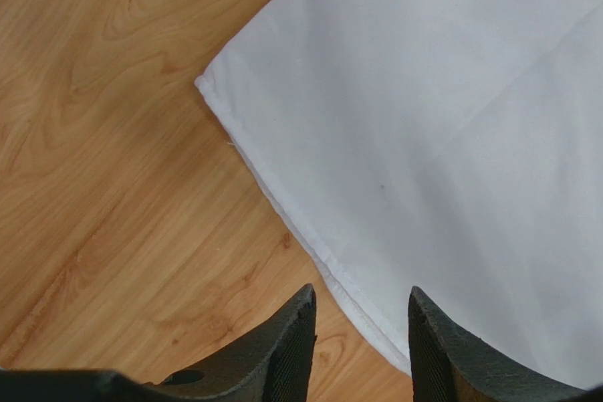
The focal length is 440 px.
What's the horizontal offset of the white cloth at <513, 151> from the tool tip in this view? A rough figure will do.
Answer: Probably 8 cm right.
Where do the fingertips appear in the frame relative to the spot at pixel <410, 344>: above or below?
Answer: The fingertips appear above the spot at pixel <410, 344> in the frame.
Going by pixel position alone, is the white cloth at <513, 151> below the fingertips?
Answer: No.
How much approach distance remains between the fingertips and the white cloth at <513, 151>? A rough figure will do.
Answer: Approx. 10 cm.
